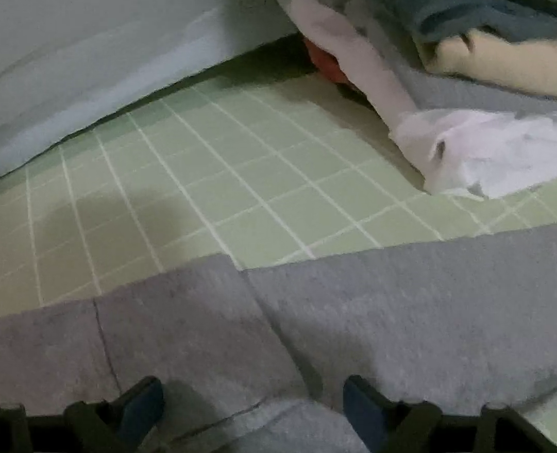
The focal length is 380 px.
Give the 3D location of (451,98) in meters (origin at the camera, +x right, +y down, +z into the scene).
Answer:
(0.111, -0.086, 0.220)

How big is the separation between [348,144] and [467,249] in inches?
4.93

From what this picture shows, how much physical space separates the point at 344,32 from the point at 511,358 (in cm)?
26.6

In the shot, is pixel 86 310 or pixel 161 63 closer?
pixel 86 310

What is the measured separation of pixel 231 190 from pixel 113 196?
0.086m

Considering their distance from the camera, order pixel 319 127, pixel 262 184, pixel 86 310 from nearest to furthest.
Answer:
pixel 86 310
pixel 262 184
pixel 319 127

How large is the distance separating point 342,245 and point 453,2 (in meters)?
0.162

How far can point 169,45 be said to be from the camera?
0.325 metres

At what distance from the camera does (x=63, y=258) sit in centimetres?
21.2

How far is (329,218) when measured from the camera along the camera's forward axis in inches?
9.01

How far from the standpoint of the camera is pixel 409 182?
0.836 feet

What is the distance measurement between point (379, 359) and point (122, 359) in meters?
0.119

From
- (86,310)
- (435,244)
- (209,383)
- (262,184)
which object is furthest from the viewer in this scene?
(262,184)

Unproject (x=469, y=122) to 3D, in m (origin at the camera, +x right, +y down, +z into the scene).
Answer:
(0.123, -0.071, 0.220)

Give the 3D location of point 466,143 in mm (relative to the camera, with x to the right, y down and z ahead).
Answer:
(118, -57, 219)

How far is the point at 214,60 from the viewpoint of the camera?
14.12 inches

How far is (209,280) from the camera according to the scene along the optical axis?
192 mm

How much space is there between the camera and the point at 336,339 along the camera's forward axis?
6.64 inches

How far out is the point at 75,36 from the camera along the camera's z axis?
10.06 inches

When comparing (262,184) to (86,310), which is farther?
(262,184)

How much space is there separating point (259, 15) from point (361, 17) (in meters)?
0.132

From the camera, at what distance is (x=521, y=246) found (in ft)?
0.691

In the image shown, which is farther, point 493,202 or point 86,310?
point 493,202
